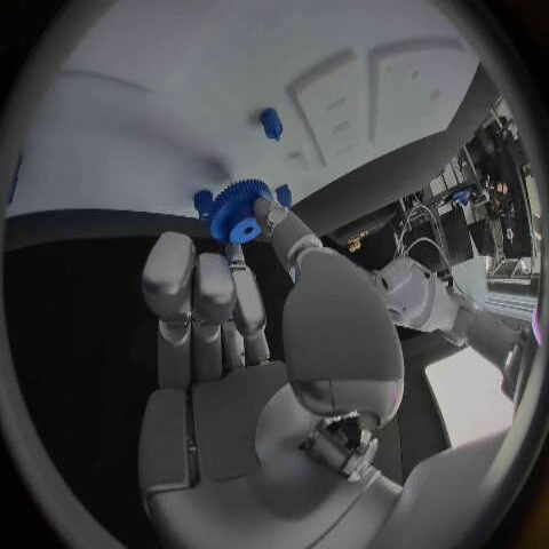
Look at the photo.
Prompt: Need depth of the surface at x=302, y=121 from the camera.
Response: 10.8 centimeters

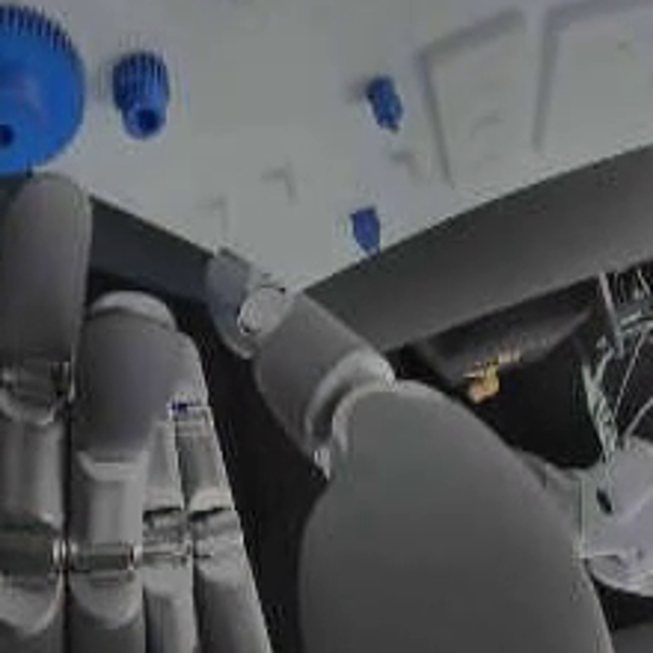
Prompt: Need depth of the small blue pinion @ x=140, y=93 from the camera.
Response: 13.1 centimeters

